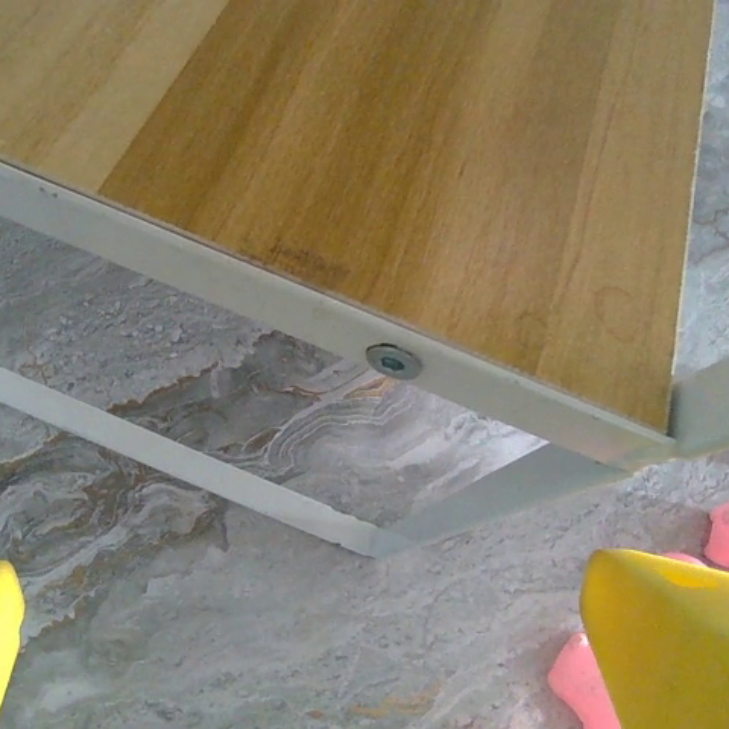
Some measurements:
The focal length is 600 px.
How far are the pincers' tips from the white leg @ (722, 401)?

That's about 63 mm.

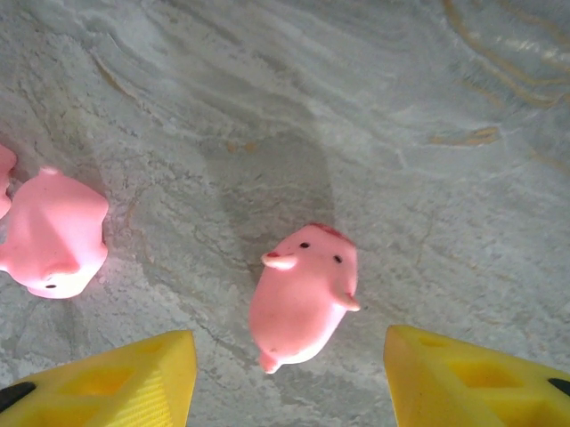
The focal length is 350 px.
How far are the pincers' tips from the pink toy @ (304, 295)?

That's about 20 mm.

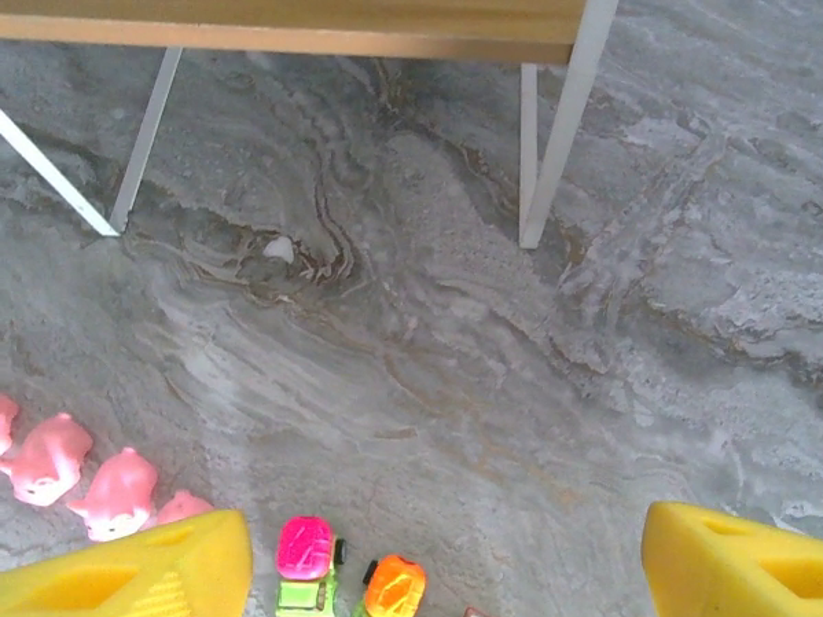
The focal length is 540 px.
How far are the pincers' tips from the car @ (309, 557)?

That's about 193 mm.

